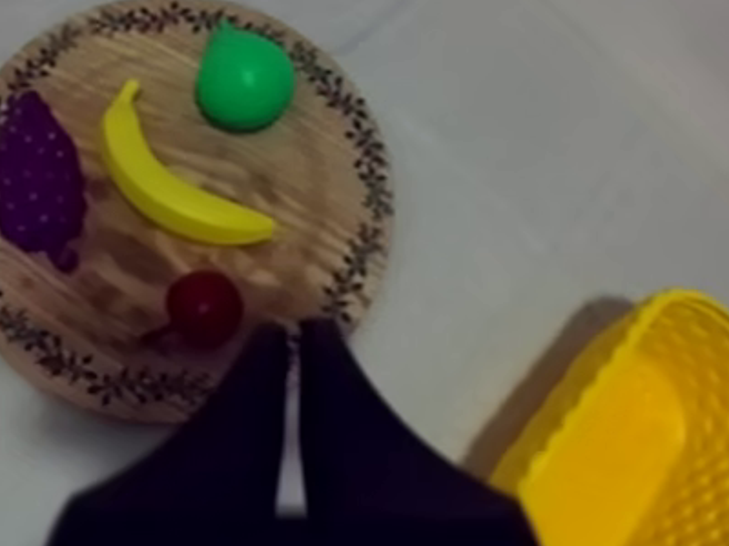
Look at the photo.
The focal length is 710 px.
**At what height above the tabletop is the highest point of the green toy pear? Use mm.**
approx. 55 millimetres

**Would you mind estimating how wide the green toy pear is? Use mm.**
approx. 63 millimetres

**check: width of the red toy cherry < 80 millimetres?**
yes

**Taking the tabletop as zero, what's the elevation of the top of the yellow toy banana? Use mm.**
approx. 35 millimetres

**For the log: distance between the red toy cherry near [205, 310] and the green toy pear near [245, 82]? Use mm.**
approx. 146 millimetres

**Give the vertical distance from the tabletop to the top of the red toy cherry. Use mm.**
approx. 40 millimetres

